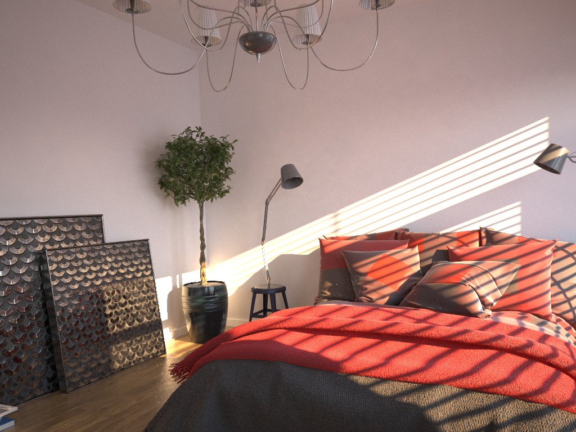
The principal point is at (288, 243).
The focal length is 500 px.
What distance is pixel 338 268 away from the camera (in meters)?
3.97

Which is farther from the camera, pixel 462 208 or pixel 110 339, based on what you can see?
pixel 462 208

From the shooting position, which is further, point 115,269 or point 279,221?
point 279,221

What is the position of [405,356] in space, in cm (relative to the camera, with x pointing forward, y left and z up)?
(238, -56, -54)

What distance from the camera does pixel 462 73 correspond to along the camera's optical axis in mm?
4091

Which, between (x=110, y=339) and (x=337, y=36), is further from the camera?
(x=337, y=36)

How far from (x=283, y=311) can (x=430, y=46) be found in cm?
263

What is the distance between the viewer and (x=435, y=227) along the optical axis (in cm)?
429

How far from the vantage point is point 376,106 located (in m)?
4.44

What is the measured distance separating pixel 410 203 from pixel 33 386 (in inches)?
128

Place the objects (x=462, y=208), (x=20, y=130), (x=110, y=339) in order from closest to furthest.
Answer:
1. (x=20, y=130)
2. (x=110, y=339)
3. (x=462, y=208)

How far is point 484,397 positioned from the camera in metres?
2.07

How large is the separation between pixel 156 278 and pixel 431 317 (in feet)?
9.29

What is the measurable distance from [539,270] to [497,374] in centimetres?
153

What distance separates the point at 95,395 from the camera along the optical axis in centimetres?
342

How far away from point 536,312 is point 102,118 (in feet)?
11.8

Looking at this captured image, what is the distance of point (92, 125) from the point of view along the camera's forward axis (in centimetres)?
403

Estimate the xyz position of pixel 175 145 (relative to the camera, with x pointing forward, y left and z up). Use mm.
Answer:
(4301, 969, 841)

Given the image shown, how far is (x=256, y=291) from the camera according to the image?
465 cm

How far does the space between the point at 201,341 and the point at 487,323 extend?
9.20ft

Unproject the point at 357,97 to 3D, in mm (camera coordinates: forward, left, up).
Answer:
(4509, -629, 1325)

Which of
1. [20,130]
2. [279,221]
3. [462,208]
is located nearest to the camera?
[20,130]

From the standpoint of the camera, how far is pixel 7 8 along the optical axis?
11.1 feet
